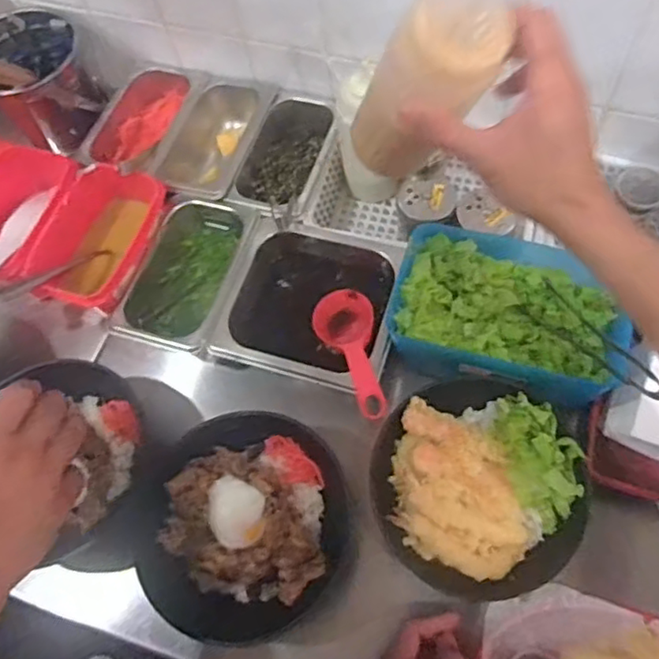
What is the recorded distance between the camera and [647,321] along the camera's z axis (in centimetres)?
36.3

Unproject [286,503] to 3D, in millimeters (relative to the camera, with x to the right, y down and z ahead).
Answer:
(-36, 152, 582)

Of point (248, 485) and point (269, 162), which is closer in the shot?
point (248, 485)

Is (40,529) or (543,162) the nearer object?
(543,162)

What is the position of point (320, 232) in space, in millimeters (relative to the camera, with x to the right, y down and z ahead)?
(-8, -106, 676)

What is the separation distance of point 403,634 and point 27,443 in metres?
0.334

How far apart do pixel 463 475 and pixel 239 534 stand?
0.654 feet

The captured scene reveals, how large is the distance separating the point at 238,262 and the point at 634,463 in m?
0.443

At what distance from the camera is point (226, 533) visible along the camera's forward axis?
569mm

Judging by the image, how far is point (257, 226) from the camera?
0.683 meters

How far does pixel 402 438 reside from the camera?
0.586m

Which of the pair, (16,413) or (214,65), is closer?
(16,413)

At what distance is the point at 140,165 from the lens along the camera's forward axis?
73.8 cm

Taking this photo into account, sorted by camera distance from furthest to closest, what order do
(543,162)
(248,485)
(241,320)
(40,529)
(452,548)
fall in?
(241,320)
(248,485)
(452,548)
(40,529)
(543,162)

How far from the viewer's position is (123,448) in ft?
2.058

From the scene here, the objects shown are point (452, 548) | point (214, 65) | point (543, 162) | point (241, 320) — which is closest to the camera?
point (543, 162)

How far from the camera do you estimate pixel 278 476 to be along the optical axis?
0.591 metres

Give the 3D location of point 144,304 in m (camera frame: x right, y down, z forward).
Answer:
(-0.195, -0.029, 0.689)

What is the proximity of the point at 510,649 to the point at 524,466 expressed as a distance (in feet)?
0.483

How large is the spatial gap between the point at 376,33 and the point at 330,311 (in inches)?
11.29

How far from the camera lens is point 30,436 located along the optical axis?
462 millimetres

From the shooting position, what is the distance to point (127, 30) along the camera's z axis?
75.6 cm

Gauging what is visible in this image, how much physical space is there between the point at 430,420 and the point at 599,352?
17.2 centimetres
